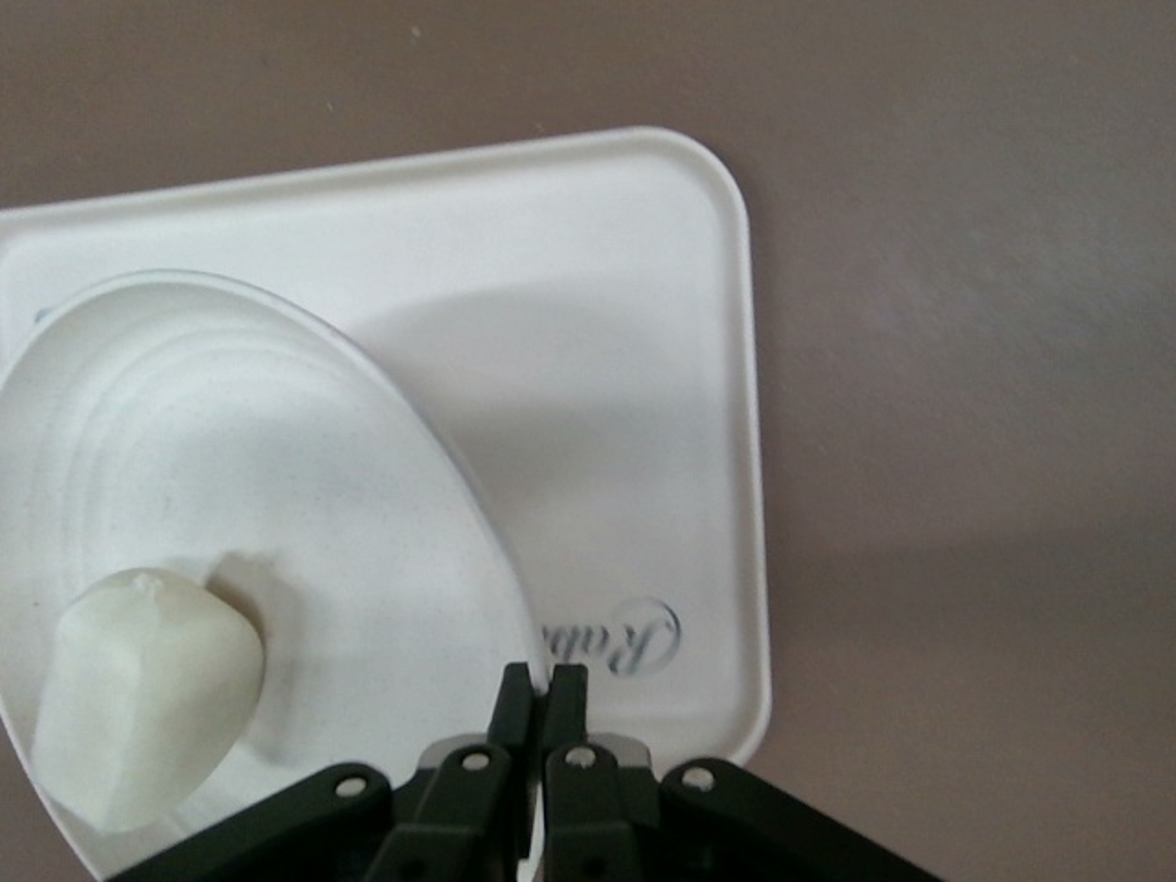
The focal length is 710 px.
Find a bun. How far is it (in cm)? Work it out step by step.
Position in the image: (147, 708)
Opposite edges: (54, 636), (222, 762)
Size in the image = √((222 − 54)² + (762 − 636)²) = 210 px
True size ≈ 5.2 cm
Depth = focal length × true size ÷ size in the image = 710 × 5.2 ÷ 210 = 17.6 cm
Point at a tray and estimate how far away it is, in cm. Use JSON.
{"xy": [625, 368], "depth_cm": 24.3}
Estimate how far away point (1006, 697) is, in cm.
23.7
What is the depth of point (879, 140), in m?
0.227
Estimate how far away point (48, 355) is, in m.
0.168
